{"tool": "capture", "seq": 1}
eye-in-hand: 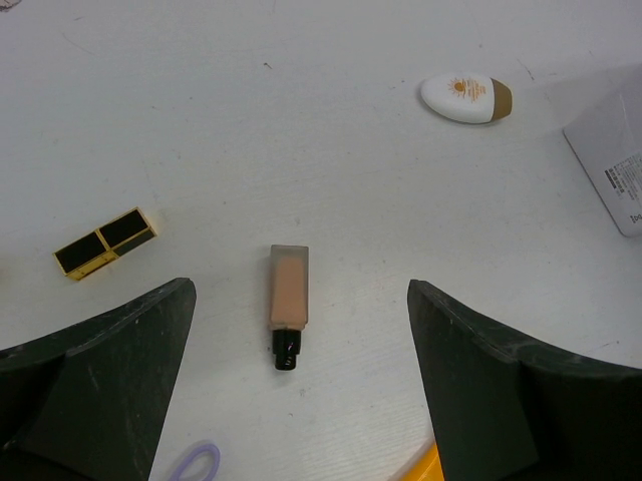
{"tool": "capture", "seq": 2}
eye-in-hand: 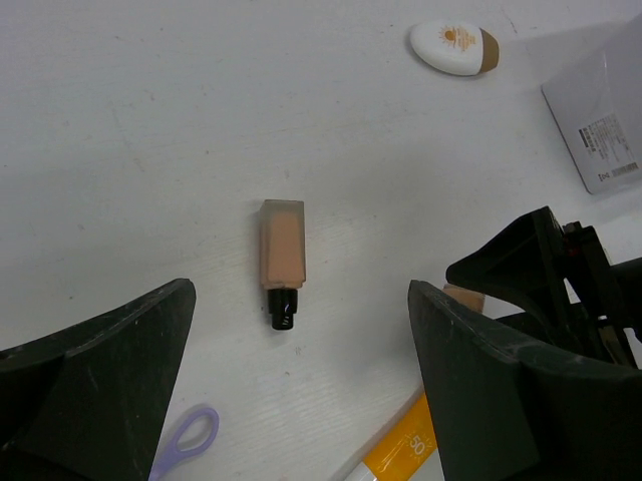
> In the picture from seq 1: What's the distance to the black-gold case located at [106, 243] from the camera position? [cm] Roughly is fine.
32 cm.
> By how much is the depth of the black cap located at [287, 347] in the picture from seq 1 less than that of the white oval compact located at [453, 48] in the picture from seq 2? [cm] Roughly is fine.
9 cm.
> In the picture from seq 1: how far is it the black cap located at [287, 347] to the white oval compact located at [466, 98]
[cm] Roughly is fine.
32 cm.
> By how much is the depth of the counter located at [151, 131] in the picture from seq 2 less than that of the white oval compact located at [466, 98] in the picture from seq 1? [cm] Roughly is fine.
10 cm.
